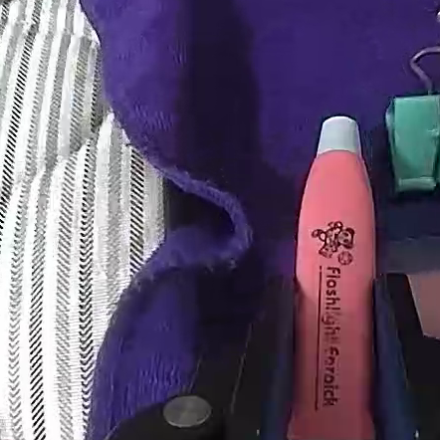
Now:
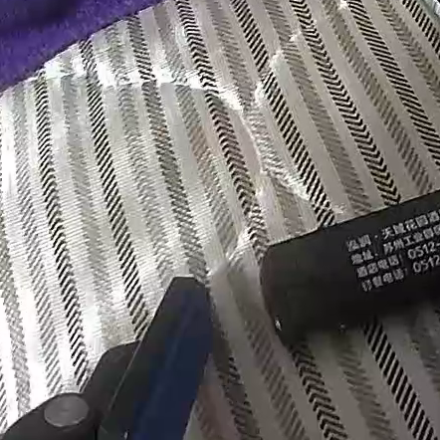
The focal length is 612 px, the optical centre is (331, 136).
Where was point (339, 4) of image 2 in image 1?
out of view
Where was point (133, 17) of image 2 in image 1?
out of view
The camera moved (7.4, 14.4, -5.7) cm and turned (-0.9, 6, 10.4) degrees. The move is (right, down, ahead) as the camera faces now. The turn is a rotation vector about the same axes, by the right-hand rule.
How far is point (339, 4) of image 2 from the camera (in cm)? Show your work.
Match in image 1: out of view, so can't triangulate
Depth ≈ 17.6 cm
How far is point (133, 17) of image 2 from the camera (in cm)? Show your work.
Match in image 1: out of view, so can't triangulate
Depth ≈ 17.7 cm
